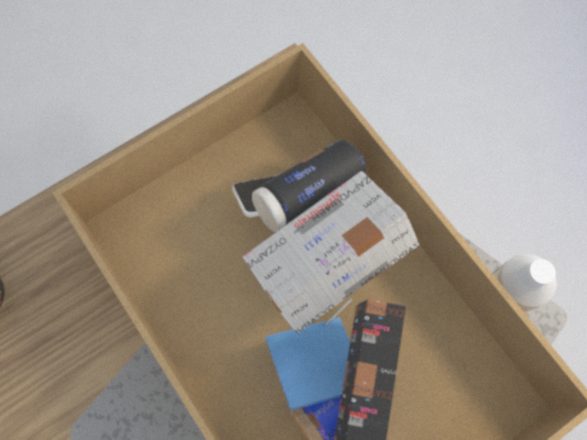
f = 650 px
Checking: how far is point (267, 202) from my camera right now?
0.826 m.
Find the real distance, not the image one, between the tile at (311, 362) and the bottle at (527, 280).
0.286 m.
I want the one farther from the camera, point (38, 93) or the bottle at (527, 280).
Point (38, 93).
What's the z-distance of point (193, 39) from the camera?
1.834 m.
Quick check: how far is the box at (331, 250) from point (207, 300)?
0.238 m.
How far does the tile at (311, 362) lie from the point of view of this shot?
0.828 m.
